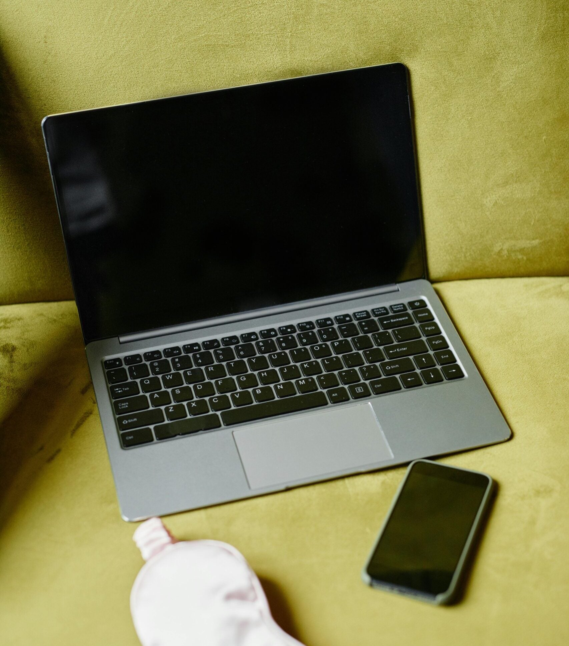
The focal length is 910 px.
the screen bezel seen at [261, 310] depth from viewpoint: 32.5 inches
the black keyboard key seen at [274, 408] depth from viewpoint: 29.3 inches
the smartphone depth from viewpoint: 26.1 inches
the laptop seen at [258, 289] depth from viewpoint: 32.3 inches
